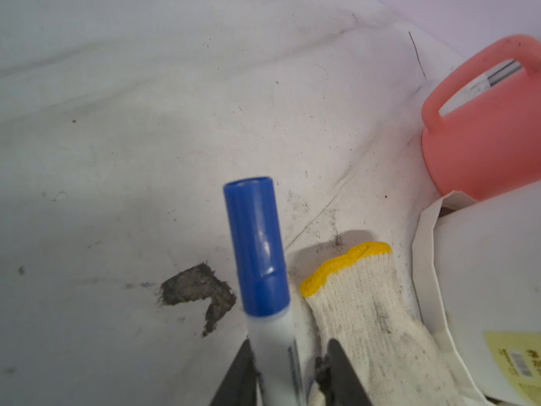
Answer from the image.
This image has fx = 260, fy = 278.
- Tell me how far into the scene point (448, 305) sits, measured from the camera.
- about 16.7 centimeters
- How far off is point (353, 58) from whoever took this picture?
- about 24.4 centimeters
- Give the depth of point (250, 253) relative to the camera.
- about 6.6 centimeters
